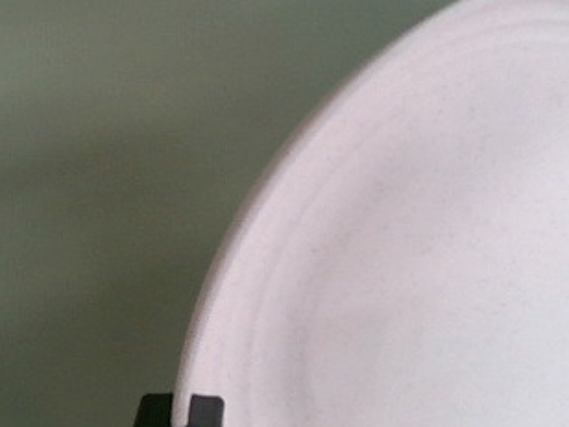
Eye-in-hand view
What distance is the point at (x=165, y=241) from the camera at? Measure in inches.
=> 14.2 inches
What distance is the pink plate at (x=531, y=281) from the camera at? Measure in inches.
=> 7.6 inches
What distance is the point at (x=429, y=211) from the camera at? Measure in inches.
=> 6.8 inches
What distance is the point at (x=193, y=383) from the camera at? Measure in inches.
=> 5.9 inches
